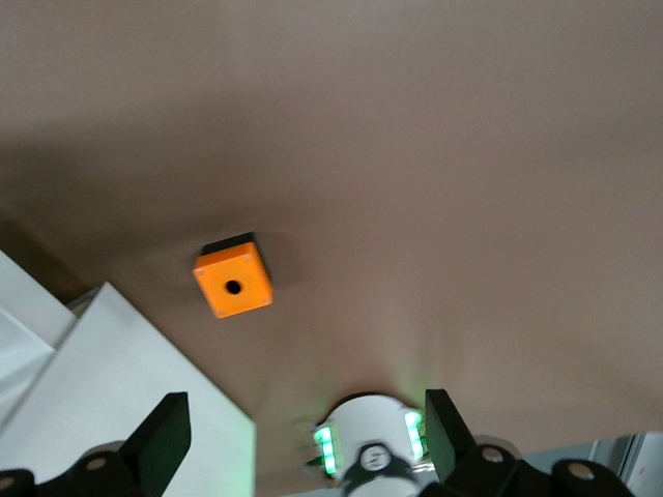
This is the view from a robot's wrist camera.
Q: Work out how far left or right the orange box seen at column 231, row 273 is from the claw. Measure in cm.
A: Left by 10.9cm
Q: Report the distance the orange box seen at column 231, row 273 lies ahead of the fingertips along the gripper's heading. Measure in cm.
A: 32.1cm
